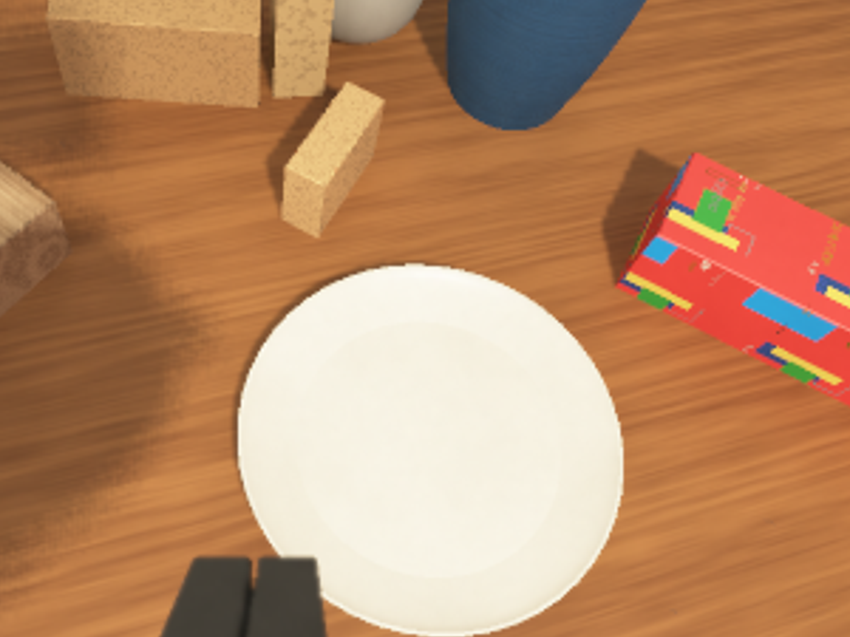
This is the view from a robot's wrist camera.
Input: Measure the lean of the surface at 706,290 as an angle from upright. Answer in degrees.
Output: Approx. 0°.
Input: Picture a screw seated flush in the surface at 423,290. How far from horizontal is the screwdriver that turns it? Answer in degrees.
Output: Approx. 67°.
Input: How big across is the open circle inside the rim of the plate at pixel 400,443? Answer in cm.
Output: Approx. 15 centimeters.
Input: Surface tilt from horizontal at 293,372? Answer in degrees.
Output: Approx. 19°.
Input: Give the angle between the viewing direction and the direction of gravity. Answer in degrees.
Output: Approx. 30°.
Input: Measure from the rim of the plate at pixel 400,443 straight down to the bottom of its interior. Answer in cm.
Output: Approx. 1 centimeter.
